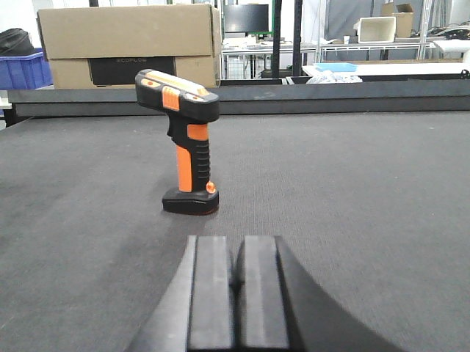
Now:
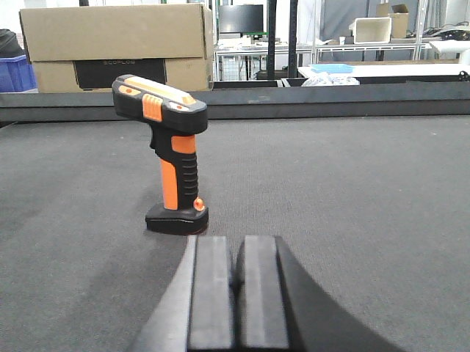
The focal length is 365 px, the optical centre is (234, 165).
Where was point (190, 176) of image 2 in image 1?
[203, 161]
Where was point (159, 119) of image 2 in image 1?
[177, 109]
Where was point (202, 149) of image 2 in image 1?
[212, 140]
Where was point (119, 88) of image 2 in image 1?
[141, 81]
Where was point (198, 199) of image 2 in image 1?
[210, 183]
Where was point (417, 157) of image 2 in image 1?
[414, 149]
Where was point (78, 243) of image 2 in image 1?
[102, 221]
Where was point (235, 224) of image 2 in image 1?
[243, 206]
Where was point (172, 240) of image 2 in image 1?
[187, 219]
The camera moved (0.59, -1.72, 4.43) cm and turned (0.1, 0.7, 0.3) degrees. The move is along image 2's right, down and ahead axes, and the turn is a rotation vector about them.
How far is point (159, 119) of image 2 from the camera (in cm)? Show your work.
Match in image 1: (177, 109)
Lens distortion: small
Corrected for the turn = (177, 109) rotated by (-0.1, -0.7, -0.3) degrees = (172, 110)
Parallax in x = 172 - 159 = 13 px
Pixels from centre = 172 - 234 = -62 px
Depth = (focal length * move right - pixels from centre * move ahead) / parallax = (365 * 0.59 - (-62) * 4.43) / 13 = (215.35 - (-274.66)) / 13 = 490.01 / 13 = 37.7 cm
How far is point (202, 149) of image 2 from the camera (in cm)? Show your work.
Match in image 1: (212, 140)
Lens distortion: small
Corrected for the turn = (212, 140) rotated by (-0.1, -0.7, -0.3) degrees = (207, 141)
Parallax in y = 141 - 149 = -8 px, too small to triangulate
Estimated depth ≈ 75.4 cm
